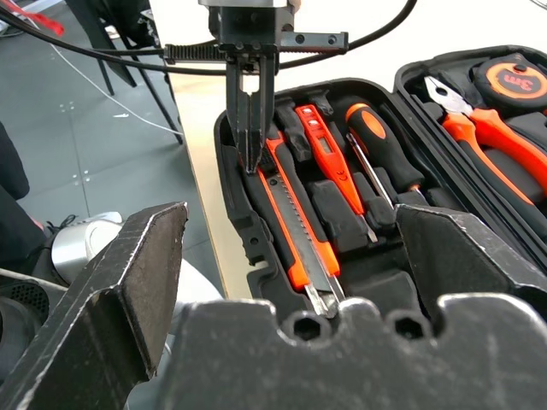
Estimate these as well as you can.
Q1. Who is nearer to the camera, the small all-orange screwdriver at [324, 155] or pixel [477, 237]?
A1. Pixel [477, 237].

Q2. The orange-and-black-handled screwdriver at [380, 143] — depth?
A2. 0.238m.

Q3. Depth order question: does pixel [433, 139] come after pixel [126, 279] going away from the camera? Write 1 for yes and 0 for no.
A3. 1

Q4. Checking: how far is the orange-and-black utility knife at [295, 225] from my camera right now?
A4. 0.207m.

